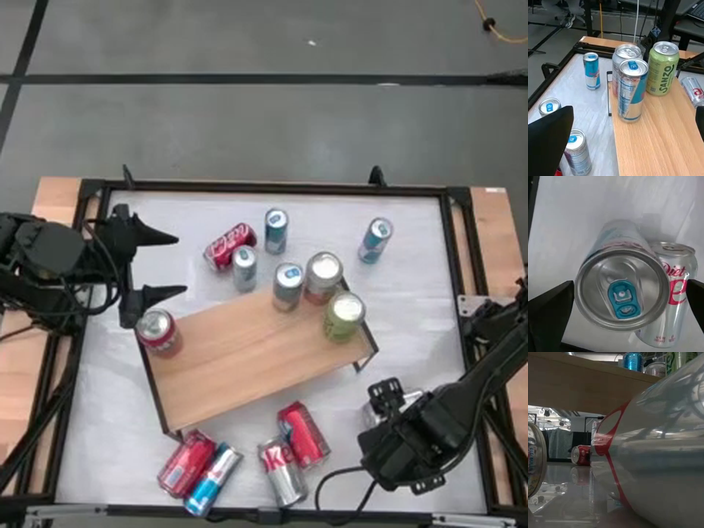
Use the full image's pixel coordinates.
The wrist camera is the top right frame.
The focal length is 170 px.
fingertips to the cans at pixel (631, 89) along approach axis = 18.6 cm
